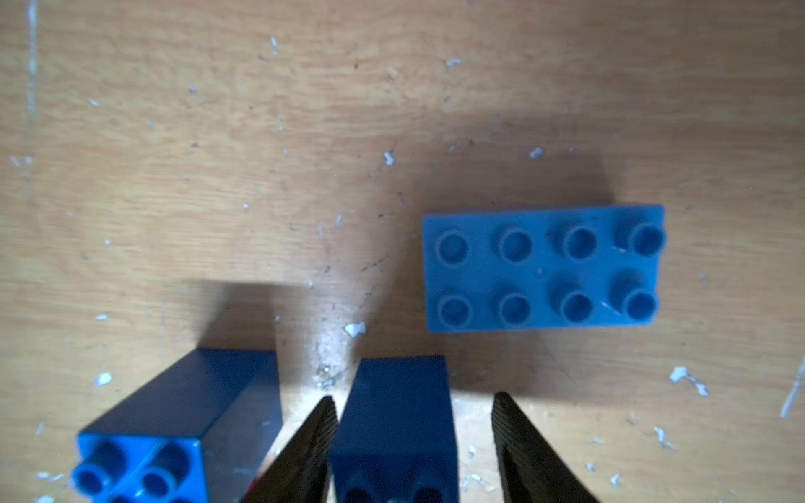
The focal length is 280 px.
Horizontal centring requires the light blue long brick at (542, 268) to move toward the left.
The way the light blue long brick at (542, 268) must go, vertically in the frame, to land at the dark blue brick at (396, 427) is down.
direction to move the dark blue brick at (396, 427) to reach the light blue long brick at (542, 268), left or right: right
